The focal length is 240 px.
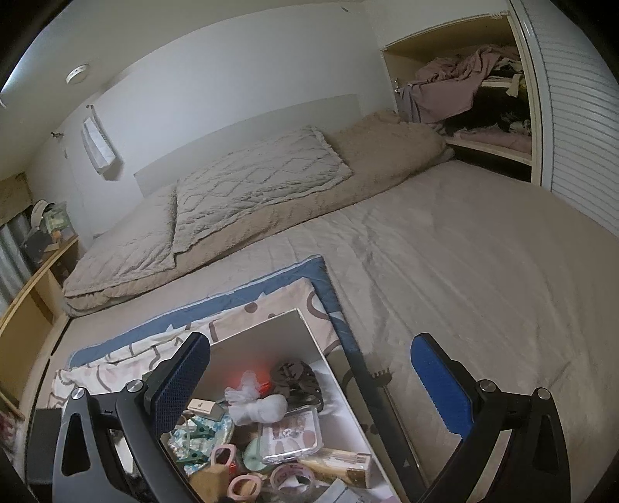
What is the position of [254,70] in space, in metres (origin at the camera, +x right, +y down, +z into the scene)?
(-0.254, -0.876, 0.762)

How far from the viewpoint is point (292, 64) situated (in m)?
0.782

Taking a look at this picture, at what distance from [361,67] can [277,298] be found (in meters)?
1.144

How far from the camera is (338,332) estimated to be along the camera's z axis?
376 mm

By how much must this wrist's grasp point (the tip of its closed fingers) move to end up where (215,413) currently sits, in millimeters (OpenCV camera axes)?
(-118, 136, 105)

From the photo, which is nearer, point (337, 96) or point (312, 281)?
point (312, 281)

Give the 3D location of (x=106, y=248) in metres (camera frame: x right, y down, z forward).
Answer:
(-0.886, -0.091, 0.746)

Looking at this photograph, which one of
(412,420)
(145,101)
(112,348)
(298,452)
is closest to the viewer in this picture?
(298,452)

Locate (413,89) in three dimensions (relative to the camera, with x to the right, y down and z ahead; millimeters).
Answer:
(453, -806, 784)

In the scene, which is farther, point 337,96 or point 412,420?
point 337,96

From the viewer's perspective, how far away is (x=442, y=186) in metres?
0.669

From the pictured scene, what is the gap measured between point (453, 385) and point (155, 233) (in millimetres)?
940

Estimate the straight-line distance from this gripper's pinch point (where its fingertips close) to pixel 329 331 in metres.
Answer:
0.250

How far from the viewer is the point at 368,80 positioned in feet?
2.897

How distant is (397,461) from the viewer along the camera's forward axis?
0.653 feet

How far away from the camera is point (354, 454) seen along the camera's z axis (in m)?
0.183

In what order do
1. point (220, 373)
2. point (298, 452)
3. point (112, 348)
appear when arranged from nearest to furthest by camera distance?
point (298, 452) → point (220, 373) → point (112, 348)

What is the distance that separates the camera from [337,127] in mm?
986

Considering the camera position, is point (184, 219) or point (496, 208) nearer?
point (496, 208)

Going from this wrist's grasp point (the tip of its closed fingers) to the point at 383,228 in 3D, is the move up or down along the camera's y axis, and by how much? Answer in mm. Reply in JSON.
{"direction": "up", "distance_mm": 142}

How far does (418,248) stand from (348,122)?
81.9cm

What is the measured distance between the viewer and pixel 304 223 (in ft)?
2.471

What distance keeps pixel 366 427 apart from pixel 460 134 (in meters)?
1.054

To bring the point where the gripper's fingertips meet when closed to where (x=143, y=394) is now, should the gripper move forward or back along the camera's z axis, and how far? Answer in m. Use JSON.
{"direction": "back", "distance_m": 0.071}

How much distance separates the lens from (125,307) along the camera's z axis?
0.694m

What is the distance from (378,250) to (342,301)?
0.164 meters

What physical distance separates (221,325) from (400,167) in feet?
2.482
